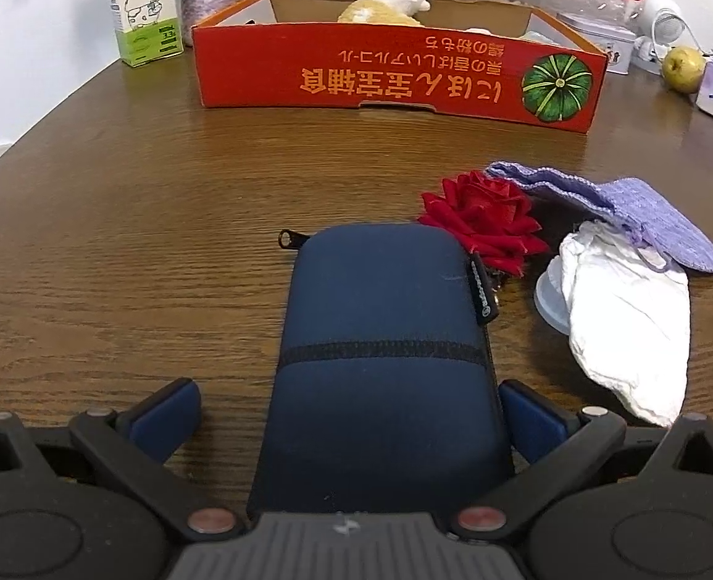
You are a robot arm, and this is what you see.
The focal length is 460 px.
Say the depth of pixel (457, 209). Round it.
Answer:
about 0.20 m
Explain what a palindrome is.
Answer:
A palindrome is a word or phrase that reads the same forwards and backwards, such as "level".
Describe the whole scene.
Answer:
A brown wooden table holds a dark blue pouch between two gripper fingers, with a red flower and white and purple fabric-like items to its right. Farther back is an open red cardboard box with upside-down lettering and a picture of a green, round, striped item. A green and white carton stands at the back left, and a yellowish round object is at the back right.
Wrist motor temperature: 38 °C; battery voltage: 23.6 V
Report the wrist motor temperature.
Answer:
38 °C
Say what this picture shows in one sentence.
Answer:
A robot gripper is positioned around a dark blue zip case on a wooden table, with a red artificial-looking flower, some cloth items and a red box nearby.
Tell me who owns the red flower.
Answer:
The photo can't show that.
